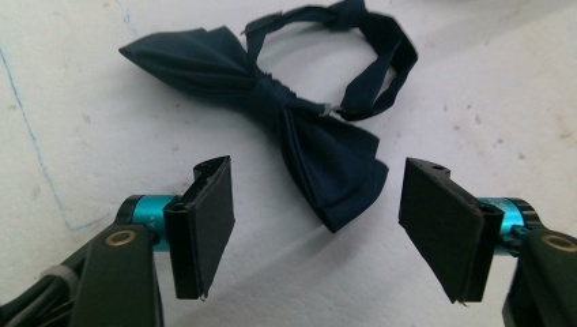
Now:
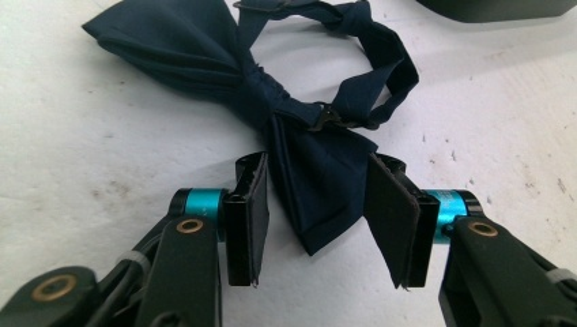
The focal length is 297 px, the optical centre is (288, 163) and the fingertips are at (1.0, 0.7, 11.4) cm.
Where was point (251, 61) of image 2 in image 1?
[259, 71]
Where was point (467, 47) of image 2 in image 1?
[479, 13]
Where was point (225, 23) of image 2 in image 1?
[235, 49]
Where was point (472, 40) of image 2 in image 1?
[483, 5]
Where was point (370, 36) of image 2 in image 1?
[369, 25]
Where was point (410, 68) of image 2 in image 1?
[408, 48]
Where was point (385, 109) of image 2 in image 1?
[390, 94]
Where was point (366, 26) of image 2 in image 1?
[363, 18]
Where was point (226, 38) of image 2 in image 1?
[238, 57]
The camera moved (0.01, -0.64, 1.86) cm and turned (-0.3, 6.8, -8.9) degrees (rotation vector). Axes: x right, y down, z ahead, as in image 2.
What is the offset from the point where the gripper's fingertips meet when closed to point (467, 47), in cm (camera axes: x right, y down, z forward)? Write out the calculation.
In image 1: (479, 13)
Lens distortion: small
With the camera's turn undone = (479, 13) rotated by (0.3, -6.8, 8.9) degrees = (452, 48)
Disparity in x = 452 − 467 = -15 px
Pixels from centre = 452 − 288 = 164 px
Depth = (focal length × move right − pixels from centre × move ahead) / disparity = (297 × 0.01 − 164 × 1.86) / (-15) = (2.97 − 305.04) / (-15) = -302.07 / (-15) = 20.1 cm
Right of the camera ≈ 12.3 cm
Down from the camera ≈ -8.0 cm
From the fingertips = (right, down, depth) − fingertips = (12.3, -8.0, 20.1) − (1.0, 0.7, 11.4) = (11.3, -8.7, 8.7) cm
If I closed now, would that point be between the fingertips? no
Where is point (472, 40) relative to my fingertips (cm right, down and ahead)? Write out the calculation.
In image 1: (483, 5)
Lens distortion: small
With the camera's turn undone = (483, 5) rotated by (0.3, -6.8, 8.9) degrees = (457, 42)
Disparity in x = 457 − 472 = -15 px
Pixels from centre = 457 − 288 = 169 px
Depth = (focal length × move right − pixels from centre × move ahead) / disparity = (297 × 0.01 − 169 × 1.86) / (-15) = (2.97 − 314.34) / (-15) = -311.37 / (-15) = 20.8 cm
Right of the camera ≈ 13.1 cm
Down from the camera ≈ -8.7 cm
From the fingertips = (right, down, depth) − fingertips = (13.1, -8.7, 20.8) − (1.0, 0.7, 11.4) = (12.1, -9.4, 9.4) cm
If I closed now, would that point be between the fingertips? no
